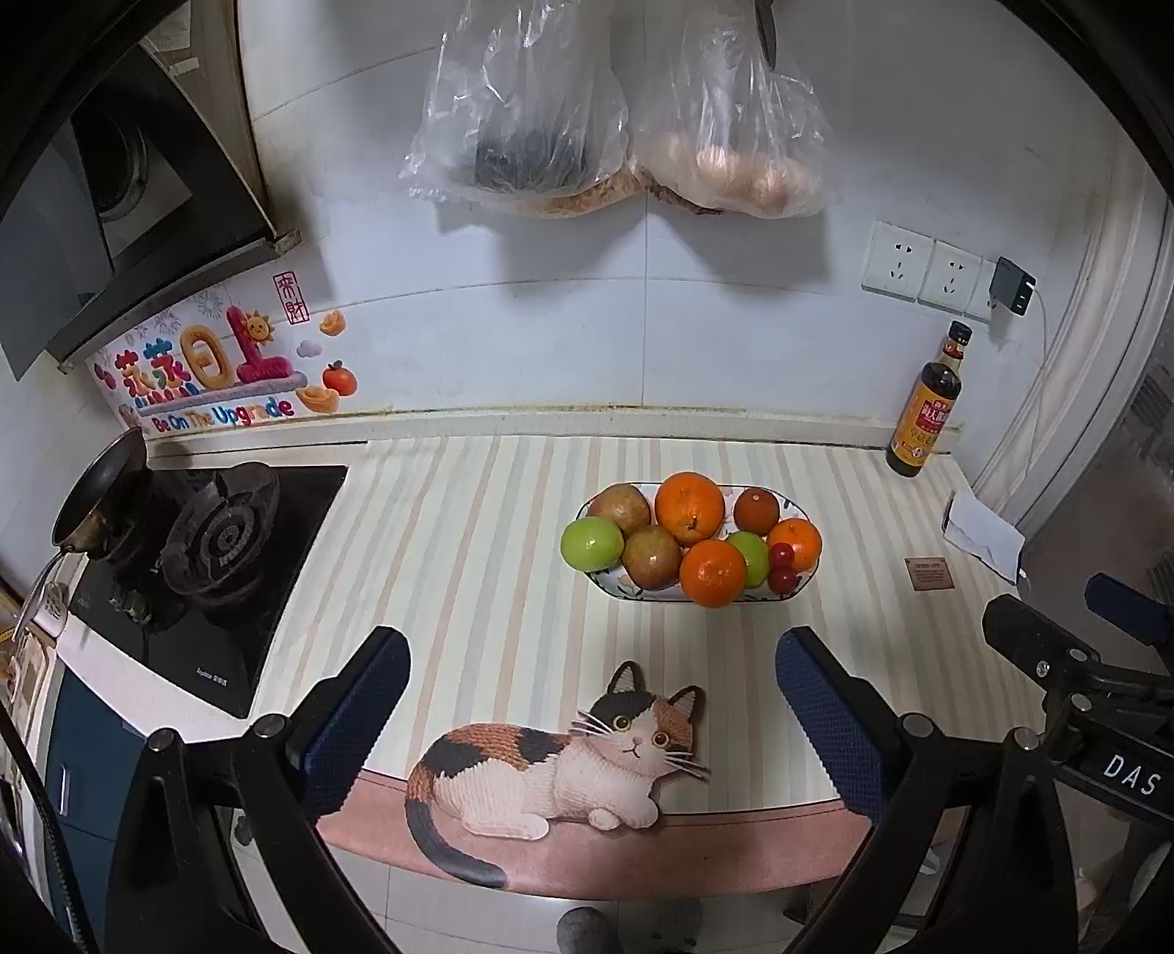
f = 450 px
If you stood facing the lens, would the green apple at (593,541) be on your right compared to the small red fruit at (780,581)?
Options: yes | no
yes

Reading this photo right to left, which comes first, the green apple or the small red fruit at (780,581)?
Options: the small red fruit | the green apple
the small red fruit

